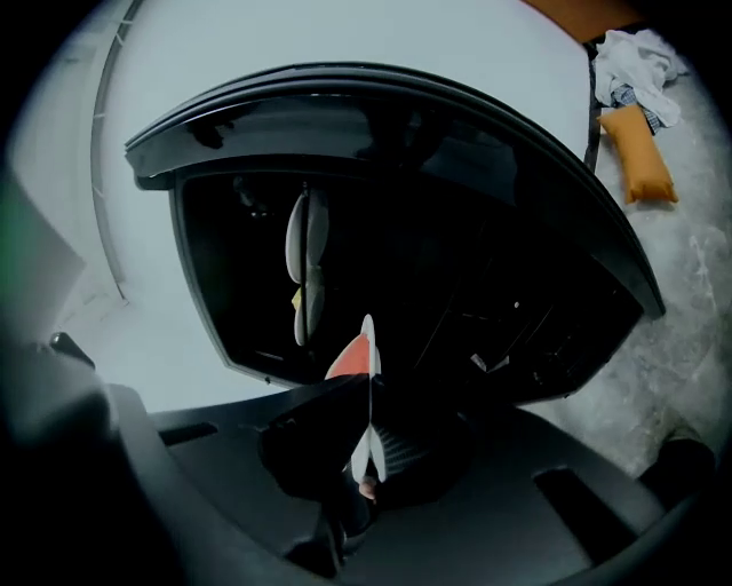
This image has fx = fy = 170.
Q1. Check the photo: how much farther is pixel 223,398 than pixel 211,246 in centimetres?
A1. Close to 29.6 centimeters.

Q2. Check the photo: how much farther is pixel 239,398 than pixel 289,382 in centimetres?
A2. Close to 22.9 centimeters.

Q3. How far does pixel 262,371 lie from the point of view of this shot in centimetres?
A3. Somewhere near 26.8 centimeters.

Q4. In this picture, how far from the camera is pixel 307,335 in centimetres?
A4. I'd say 29.9 centimeters.

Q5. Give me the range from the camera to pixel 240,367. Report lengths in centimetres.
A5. The camera is 26.3 centimeters from pixel 240,367.

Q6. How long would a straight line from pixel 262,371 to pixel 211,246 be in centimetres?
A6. Somewhere around 22.5 centimeters.

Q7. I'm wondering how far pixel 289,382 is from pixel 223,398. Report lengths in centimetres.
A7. It's about 53.7 centimeters.

